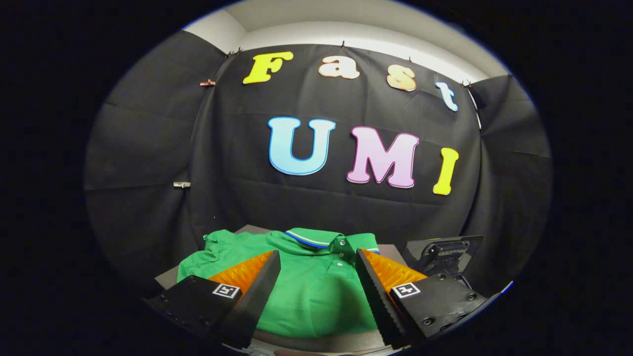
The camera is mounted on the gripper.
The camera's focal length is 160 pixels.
The range from the camera to the point at (x=439, y=168) is 72 cm.
Looking through the camera, the point at (x=325, y=223) is about 79 cm away.
The point at (x=408, y=134) has a depth from the camera of 71 cm.
The point at (x=427, y=149) lies at a distance from the point at (x=439, y=168) of about 15 cm.
